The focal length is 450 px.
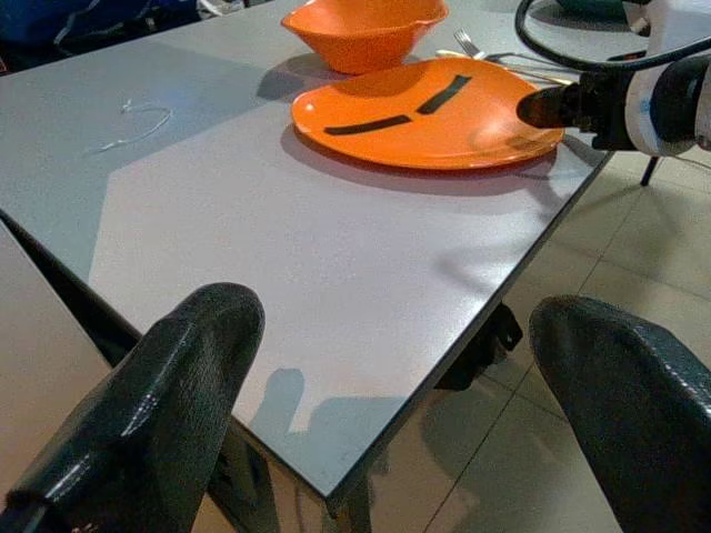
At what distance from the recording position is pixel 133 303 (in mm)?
255

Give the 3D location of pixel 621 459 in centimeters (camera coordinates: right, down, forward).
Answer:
(4.3, 3.2, 7.4)

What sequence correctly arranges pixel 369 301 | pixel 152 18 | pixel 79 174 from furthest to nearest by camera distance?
pixel 152 18, pixel 79 174, pixel 369 301

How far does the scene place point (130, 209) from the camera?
0.327 meters

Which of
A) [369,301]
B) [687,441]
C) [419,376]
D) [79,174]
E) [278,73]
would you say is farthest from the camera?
[278,73]

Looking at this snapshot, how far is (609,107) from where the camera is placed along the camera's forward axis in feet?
0.950

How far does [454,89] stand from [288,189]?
8.62 inches

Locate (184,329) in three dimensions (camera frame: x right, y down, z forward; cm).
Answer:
(-2.8, 1.0, 7.2)

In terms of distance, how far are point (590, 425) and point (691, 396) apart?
0.024 metres

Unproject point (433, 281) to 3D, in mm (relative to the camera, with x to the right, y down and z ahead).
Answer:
(42, 8, 257)

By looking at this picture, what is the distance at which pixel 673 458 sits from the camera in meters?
0.064

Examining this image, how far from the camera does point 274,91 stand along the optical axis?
48.0 centimetres

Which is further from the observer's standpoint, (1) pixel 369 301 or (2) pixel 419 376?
(1) pixel 369 301

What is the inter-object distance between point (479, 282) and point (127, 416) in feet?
0.720

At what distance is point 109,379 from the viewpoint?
0.209 ft

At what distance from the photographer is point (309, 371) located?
215mm

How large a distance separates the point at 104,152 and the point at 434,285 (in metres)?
0.322

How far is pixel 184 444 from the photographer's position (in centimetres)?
6.8

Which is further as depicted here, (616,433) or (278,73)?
(278,73)

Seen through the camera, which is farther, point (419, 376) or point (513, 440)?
point (513, 440)

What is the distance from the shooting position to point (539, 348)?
0.332ft

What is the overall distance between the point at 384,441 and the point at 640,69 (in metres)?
0.254

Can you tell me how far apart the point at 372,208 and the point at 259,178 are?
9.8cm
